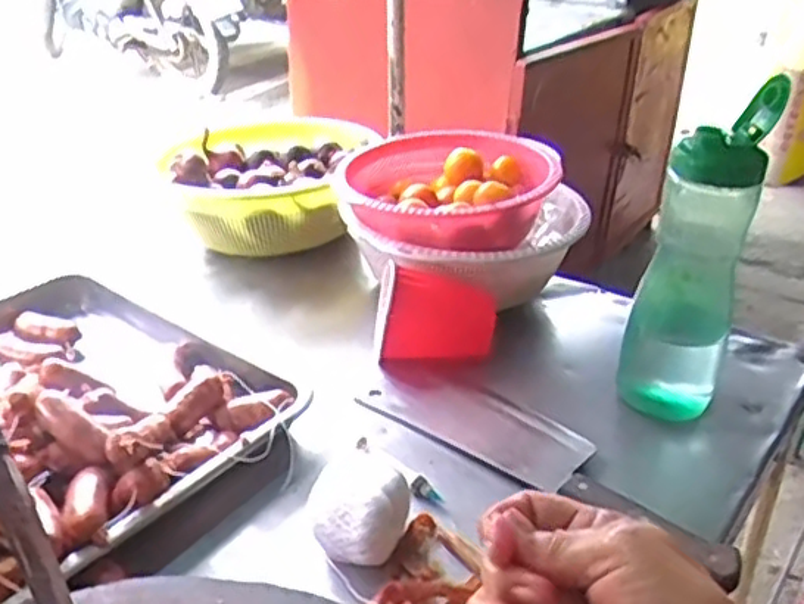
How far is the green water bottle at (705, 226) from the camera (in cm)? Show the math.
Edges: (774, 75), (685, 420)
Actual size ≈ 30.4 cm
Size in pixels = √((774 − 685)² + (420 − 75)²) = 356 px
Focal length ≈ 830 px
Distance from the camera = focal length × actual size ÷ size in pixels = 830 × 30.4 ÷ 356 = 70.9 cm
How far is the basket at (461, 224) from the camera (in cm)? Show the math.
Edges: (335, 170), (559, 184)
Actual size ≈ 24.3 cm
Size in pixels = √((559 − 335)² + (184 − 170)²) = 224 px
Distance from the camera = focal length × actual size ÷ size in pixels = 830 × 24.3 ÷ 224 = 90.0 cm
